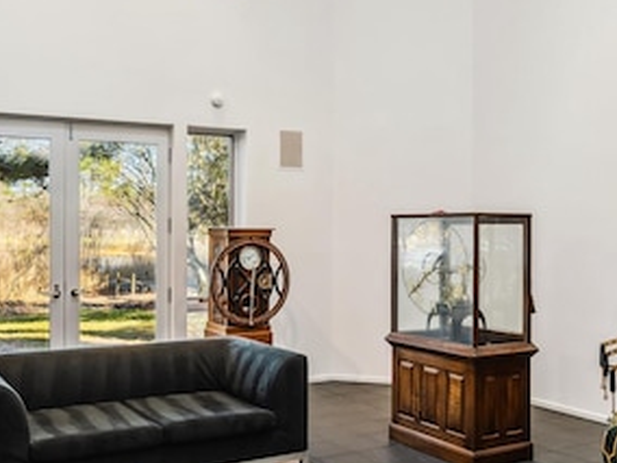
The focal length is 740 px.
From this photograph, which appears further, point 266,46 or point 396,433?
point 266,46

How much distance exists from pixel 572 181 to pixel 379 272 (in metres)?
1.97

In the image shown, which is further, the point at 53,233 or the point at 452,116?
the point at 452,116

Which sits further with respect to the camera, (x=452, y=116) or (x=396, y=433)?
(x=452, y=116)

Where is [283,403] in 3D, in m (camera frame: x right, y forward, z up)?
(-0.15, 4.33, -1.01)

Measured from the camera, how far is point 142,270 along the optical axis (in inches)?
254

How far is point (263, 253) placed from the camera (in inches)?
250

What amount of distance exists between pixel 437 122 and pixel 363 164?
83 cm

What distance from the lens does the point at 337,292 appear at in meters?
7.32

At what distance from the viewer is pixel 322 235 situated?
7252 mm

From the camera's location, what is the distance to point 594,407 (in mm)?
6090

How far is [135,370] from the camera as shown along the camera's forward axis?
459cm

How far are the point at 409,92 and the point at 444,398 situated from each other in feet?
11.3

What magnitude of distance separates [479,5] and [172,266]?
12.7 ft

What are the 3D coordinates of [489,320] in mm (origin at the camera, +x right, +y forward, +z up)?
(1153, 4794, -570)

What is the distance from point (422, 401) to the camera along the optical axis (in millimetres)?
5076

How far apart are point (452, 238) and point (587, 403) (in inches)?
89.0

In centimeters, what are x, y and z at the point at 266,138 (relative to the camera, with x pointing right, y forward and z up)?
(-40, 690, 87)

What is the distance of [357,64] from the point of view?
23.9 feet

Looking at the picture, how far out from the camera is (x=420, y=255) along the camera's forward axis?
17.1 feet

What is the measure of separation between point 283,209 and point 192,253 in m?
0.97
